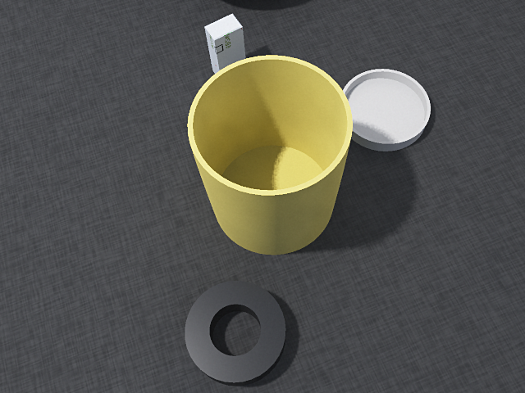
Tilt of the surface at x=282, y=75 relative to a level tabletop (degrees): 89
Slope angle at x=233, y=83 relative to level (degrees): 89
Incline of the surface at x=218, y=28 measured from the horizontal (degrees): 0
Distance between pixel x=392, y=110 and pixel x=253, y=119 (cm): 11.6
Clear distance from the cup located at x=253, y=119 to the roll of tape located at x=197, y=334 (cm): 2.6
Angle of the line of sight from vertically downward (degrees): 25
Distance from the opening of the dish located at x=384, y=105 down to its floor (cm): 0.9
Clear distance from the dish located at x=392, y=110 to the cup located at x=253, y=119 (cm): 3.3
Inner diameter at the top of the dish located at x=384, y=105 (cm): 6.3
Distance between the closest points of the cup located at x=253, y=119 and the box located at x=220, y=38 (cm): 6.5
